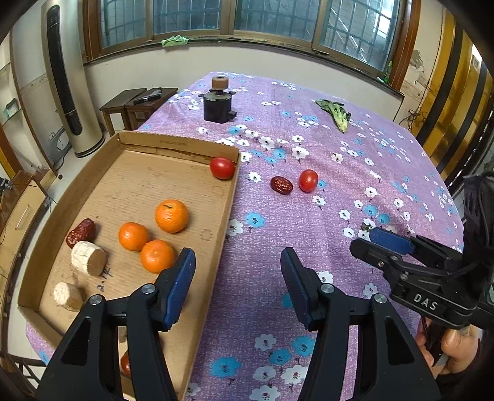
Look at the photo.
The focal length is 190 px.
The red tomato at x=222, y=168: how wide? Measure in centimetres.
3.4 cm
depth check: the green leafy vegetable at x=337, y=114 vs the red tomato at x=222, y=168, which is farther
the green leafy vegetable
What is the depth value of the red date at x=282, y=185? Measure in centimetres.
24.9 cm
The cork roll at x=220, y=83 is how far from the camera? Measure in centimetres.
31.0 cm
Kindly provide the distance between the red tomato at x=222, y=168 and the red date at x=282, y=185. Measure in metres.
0.082 m
